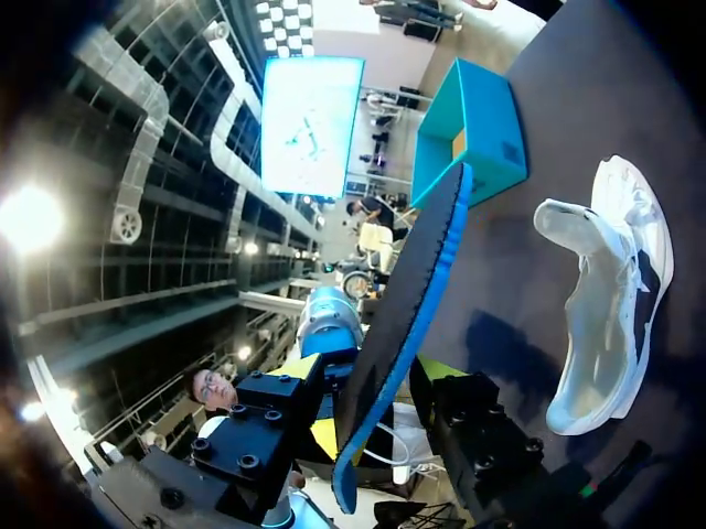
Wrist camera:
What depth does the camera see the spot at x=330, y=220 at? No need to be exact. ~23 feet.
how far is it the spot at x=330, y=220 to the spot at x=175, y=248
No need to be exact. ~15 feet.
Distance of the spot at x=277, y=226 from the lens? No need to be exact. ~23 feet.
how far between the spot at x=215, y=324 and the spot at x=277, y=226
No need to be exact. ~12 feet.
Which is further into the scene, the spot at x=332, y=81 or the spot at x=371, y=311? The spot at x=371, y=311.
please estimate depth for the spot at x=192, y=273
No need to be exact. ~14 feet.
Depth of the spot at x=215, y=324 from the viewer? No need to be exact. ~16 feet.
From the spot at x=332, y=81, how far is the spot at x=192, y=273? No need to be exact. ~17 feet.
